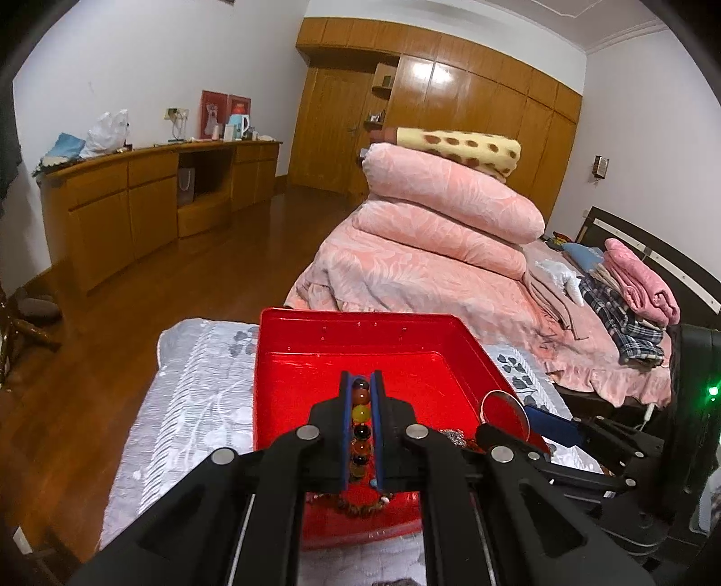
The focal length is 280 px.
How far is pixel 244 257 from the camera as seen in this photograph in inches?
58.86

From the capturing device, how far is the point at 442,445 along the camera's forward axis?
2.76 inches

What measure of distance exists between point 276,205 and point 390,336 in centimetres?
252.4

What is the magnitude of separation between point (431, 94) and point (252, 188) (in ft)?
7.13

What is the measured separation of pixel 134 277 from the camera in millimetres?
1073

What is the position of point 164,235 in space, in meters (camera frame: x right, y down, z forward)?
(-1.154, -0.421, 1.289)

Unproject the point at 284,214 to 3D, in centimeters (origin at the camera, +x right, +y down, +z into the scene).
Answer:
(-66.7, -80.9, 227.2)

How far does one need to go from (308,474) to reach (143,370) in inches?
39.69

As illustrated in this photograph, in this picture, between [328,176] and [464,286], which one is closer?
[464,286]

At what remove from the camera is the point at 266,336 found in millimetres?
282

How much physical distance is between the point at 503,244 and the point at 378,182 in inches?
18.47

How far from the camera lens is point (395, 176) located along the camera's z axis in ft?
2.54

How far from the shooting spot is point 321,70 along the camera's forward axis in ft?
8.77

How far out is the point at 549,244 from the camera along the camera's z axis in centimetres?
194.1

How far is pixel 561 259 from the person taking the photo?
1.58 m

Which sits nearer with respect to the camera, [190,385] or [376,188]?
[190,385]

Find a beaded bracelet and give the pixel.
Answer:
[360, 415]

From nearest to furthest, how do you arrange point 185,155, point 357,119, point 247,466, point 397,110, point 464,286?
1. point 247,466
2. point 464,286
3. point 185,155
4. point 397,110
5. point 357,119
